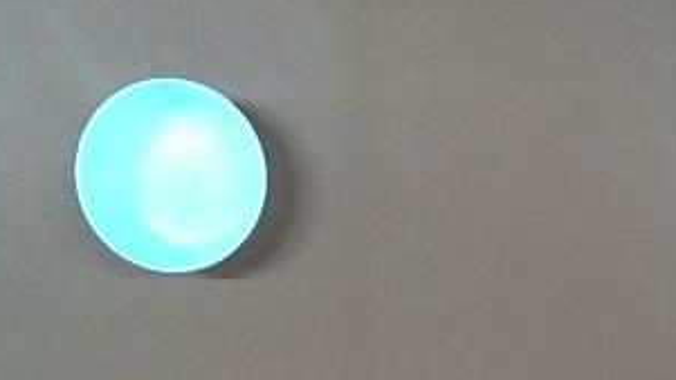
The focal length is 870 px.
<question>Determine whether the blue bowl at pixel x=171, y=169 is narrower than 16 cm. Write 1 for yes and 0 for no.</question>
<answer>1</answer>
